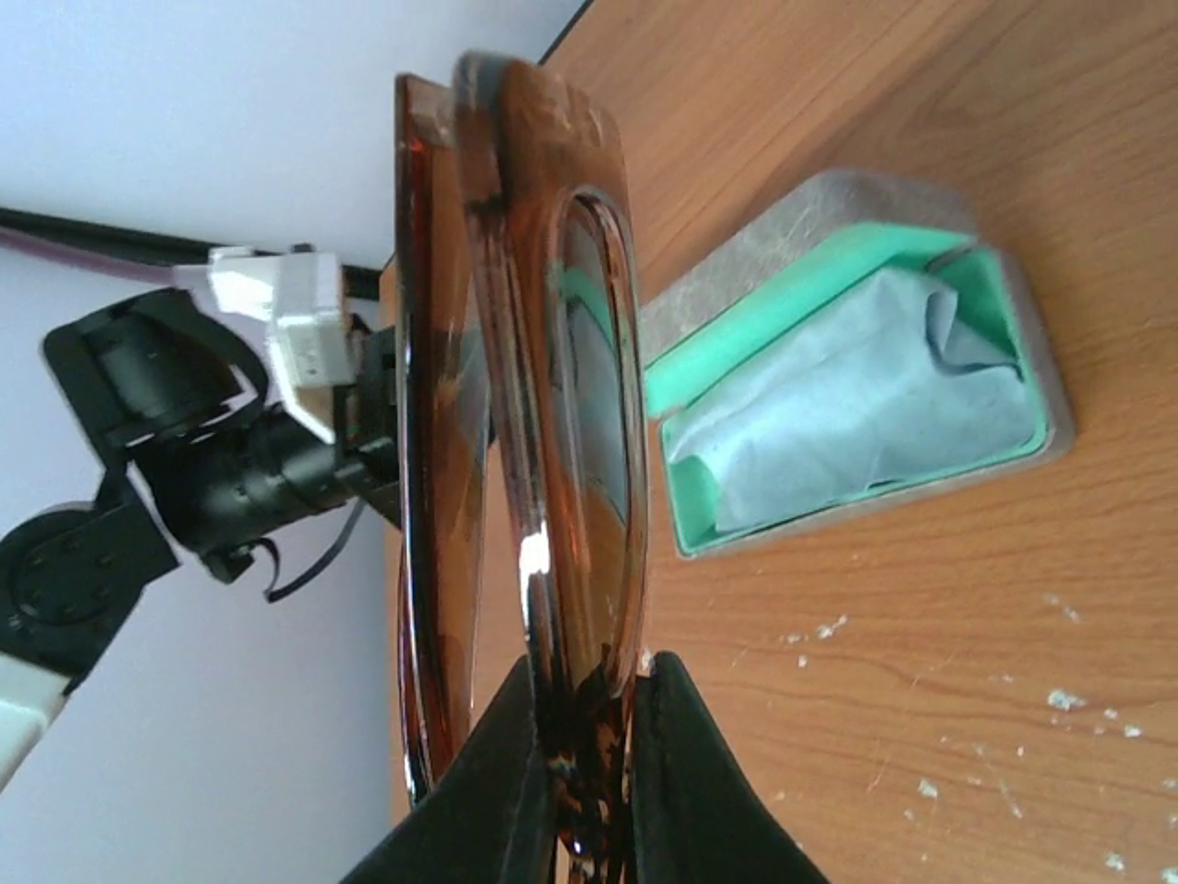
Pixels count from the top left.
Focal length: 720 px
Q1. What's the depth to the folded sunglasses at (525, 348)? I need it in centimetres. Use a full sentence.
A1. In camera coordinates, the folded sunglasses at (525, 348) has a depth of 7.0 centimetres.

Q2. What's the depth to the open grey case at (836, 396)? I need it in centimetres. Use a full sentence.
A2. In camera coordinates, the open grey case at (836, 396) has a depth of 25.3 centimetres.

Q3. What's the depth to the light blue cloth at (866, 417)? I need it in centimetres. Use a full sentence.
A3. In camera coordinates, the light blue cloth at (866, 417) has a depth of 24.7 centimetres.

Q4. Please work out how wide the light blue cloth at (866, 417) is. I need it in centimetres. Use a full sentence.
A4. Measured across, the light blue cloth at (866, 417) comes to 6.0 centimetres.

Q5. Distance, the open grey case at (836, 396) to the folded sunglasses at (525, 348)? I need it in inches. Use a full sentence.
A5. The direct distance between the open grey case at (836, 396) and the folded sunglasses at (525, 348) works out to 8.1 inches.

